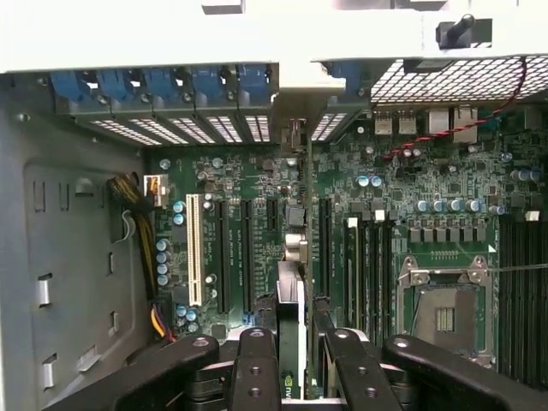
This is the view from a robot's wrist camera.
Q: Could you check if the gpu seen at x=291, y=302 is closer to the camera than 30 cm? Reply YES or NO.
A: YES
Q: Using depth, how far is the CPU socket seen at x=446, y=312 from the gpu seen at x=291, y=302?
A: 19.2 cm
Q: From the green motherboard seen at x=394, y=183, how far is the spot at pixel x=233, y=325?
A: 17.0 cm
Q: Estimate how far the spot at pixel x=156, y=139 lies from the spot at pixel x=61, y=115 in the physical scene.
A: 7.3 cm
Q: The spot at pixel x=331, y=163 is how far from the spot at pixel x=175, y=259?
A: 14.6 cm
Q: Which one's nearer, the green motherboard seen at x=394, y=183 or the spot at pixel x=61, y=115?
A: The spot at pixel x=61, y=115
